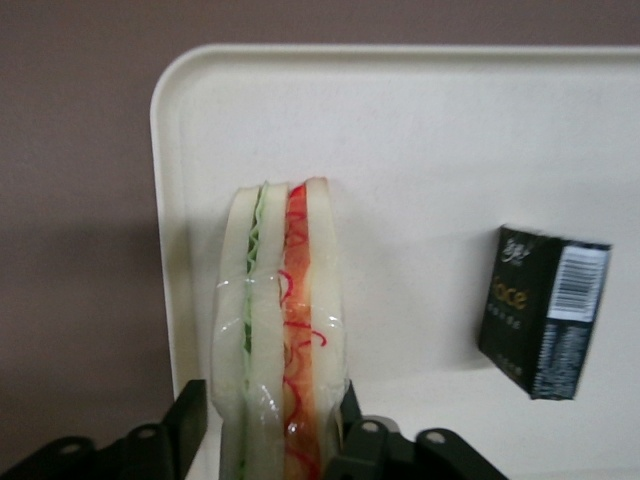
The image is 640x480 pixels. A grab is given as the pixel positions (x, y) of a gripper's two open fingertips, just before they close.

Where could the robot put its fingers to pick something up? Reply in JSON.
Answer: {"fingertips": [[507, 381], [550, 218]]}

